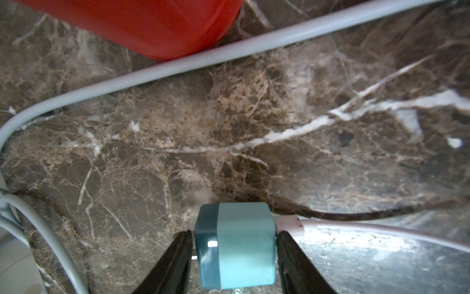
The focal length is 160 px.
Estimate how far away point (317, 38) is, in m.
0.09
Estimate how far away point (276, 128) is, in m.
0.10
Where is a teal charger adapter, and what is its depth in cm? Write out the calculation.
Pixel: (235, 228)
Edge pixels: (196, 248), (275, 242)
Span in pixels = √((275 − 196)² + (248 − 242)²) = 79 px
True span ≈ 4.4 cm
Depth = focal length × true span / span in pixels = 160 × 4.4 / 79 = 8.9 cm
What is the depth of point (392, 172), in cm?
9.2
